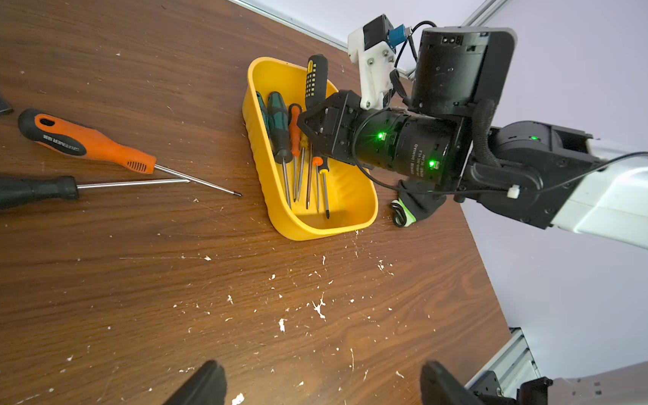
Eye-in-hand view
The estimated depth of the surface at (x=353, y=36) from the camera is 30 cm.
The surface at (x=223, y=64) sits 41 cm from the camera.
Going straight from the surface at (x=223, y=64) to the surface at (x=353, y=36) covers 22 cm.
The surface at (x=242, y=189) appears at a camera distance of 34 cm.
From where the picture was taken, the surface at (x=487, y=105) is about 20 cm away.
Of the surface at (x=255, y=167) and the surface at (x=361, y=136), the camera is closer to the surface at (x=361, y=136).
The surface at (x=192, y=365) appears at a camera distance of 24 cm.
